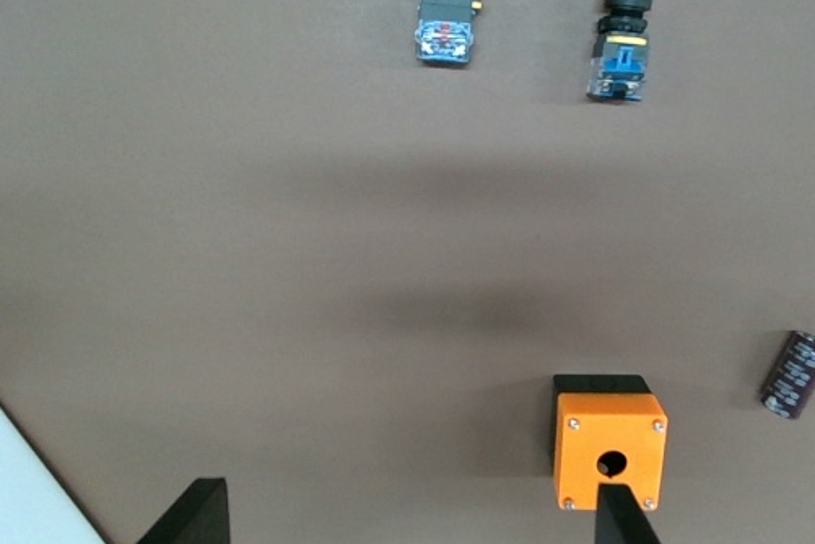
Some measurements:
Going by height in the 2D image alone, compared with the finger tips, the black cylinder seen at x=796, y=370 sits higher.
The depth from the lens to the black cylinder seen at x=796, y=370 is 46 centimetres.
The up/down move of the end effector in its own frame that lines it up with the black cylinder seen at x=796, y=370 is 5 centimetres down.
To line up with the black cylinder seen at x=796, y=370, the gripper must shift right.
